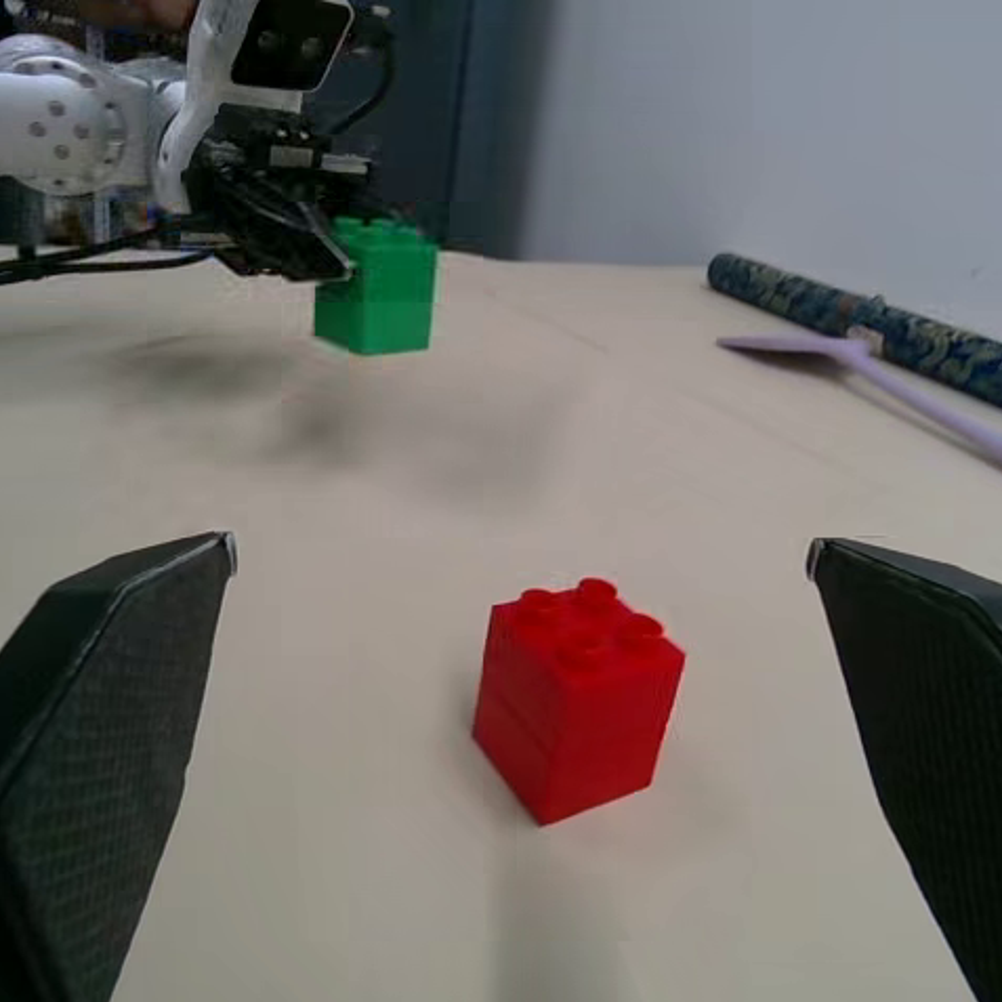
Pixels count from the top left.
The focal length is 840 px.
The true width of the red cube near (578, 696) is 43mm.
